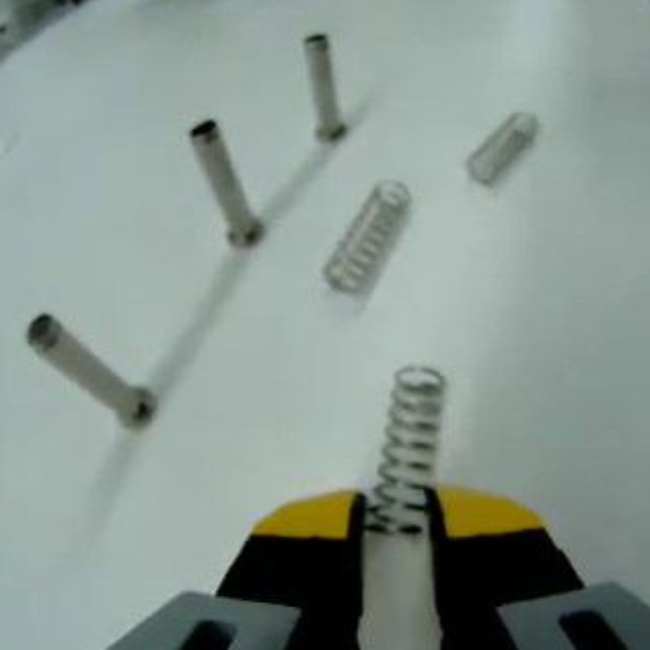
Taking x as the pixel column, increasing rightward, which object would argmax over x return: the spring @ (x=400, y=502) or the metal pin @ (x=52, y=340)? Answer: the spring
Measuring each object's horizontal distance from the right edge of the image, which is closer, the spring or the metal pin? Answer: the spring
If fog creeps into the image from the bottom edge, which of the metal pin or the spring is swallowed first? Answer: the spring
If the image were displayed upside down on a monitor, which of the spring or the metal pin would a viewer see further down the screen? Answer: the metal pin
